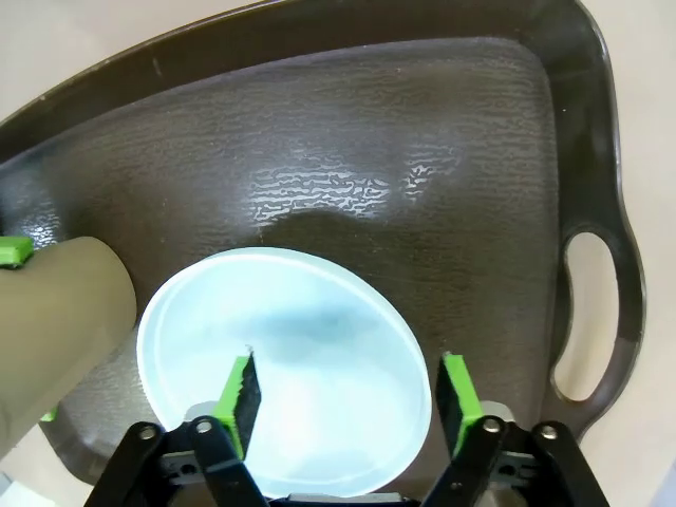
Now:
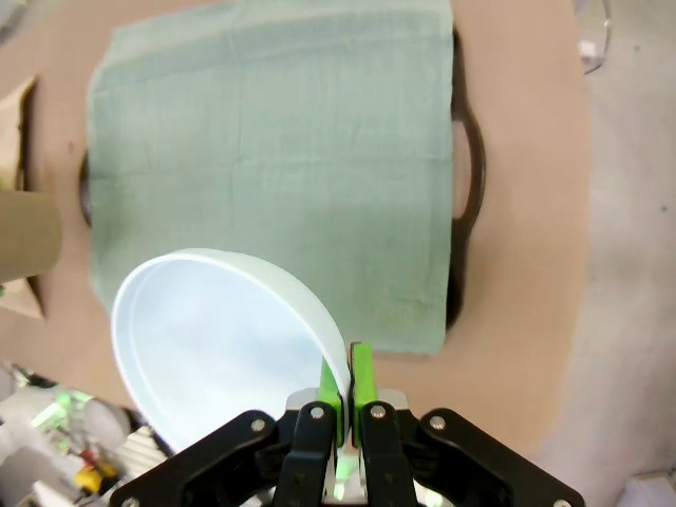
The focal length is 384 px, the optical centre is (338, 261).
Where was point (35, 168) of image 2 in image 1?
out of view
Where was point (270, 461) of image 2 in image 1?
on the gripper
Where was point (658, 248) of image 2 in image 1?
out of view
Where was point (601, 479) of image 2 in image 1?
hidden
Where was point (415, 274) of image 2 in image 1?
hidden
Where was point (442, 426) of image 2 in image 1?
on the gripper
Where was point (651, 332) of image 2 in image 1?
out of view
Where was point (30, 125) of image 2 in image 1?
out of view
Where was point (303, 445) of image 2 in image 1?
on the gripper
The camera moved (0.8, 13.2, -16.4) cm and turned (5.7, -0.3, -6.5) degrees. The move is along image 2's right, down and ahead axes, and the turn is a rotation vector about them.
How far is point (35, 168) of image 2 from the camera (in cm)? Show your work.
In image 1: out of view, so can't triangulate
Depth ≈ 41.7 cm
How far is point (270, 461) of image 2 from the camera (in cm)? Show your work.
In image 1: it moves with the camera, so can't triangulate
Depth ≈ 9.9 cm
